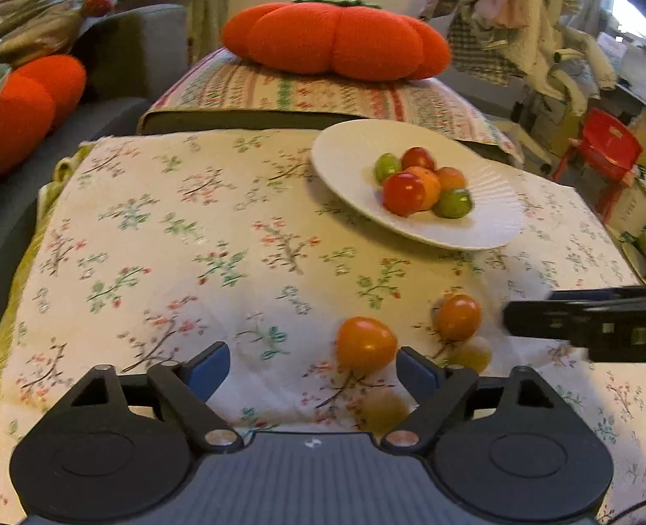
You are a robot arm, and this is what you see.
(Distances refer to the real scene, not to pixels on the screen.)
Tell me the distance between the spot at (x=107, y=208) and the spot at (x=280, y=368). I get 216 mm.
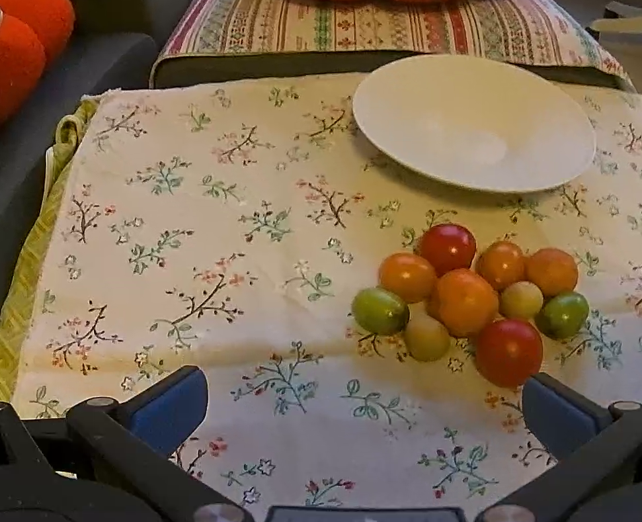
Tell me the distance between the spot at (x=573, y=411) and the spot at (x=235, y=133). I get 398 mm.
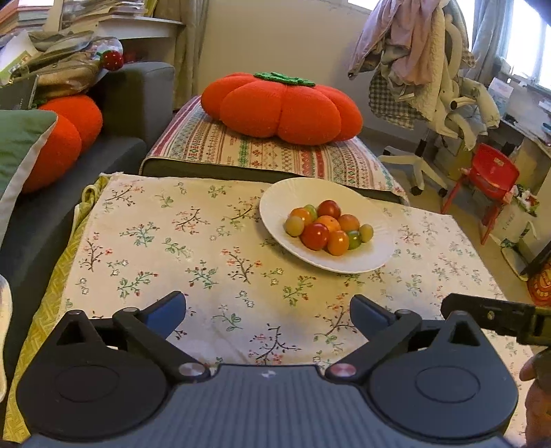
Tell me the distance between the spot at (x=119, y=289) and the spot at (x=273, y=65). I get 1927 mm.
